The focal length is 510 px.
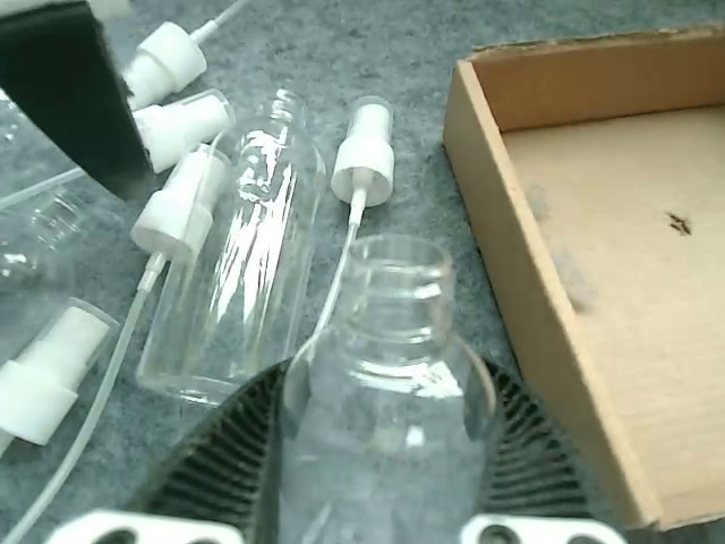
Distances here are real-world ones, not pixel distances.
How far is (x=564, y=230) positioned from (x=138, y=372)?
16.2 cm

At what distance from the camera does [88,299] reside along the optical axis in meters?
0.180

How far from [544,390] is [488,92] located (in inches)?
4.42

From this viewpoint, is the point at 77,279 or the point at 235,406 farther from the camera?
the point at 77,279

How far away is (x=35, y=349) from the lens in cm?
15.8

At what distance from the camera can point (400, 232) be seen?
0.197 metres

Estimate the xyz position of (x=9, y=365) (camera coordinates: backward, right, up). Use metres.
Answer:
(-0.154, -0.110, -0.028)

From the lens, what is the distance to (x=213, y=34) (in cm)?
23.5

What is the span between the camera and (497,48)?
183mm

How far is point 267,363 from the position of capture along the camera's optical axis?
174 millimetres

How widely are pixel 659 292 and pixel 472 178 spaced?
0.082 metres

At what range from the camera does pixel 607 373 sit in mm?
176

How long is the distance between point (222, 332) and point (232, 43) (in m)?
0.137

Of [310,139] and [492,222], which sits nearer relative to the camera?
[492,222]

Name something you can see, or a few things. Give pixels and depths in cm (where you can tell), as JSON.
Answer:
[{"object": "cardboard box", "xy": [482, 217], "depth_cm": 18.2}, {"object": "held bottle", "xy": [391, 341]}]

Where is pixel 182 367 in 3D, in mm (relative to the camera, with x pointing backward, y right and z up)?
(-172, -65, -32)

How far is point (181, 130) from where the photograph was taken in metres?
0.195

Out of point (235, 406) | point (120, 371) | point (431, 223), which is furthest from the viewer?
point (431, 223)
